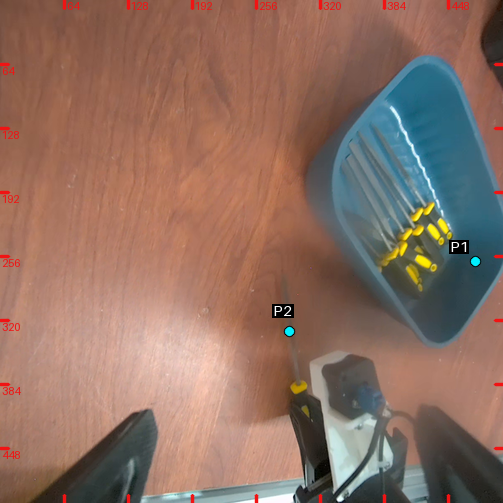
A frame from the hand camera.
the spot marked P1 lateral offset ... Right 22.3 centimeters
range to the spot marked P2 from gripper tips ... 20.0 centimeters
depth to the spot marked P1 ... 33.5 centimeters
